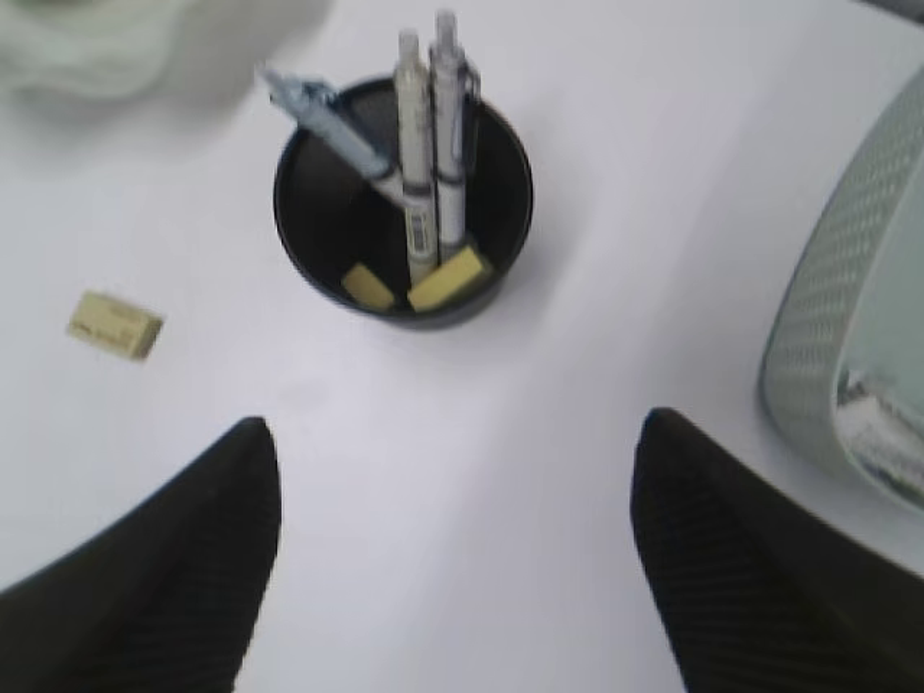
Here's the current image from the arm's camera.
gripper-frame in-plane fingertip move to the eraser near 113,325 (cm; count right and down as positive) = -14.4, 5.5
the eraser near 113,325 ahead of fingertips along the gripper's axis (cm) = 18.1
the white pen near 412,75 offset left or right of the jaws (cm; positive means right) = -1.1
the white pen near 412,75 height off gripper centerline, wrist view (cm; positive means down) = -5.3
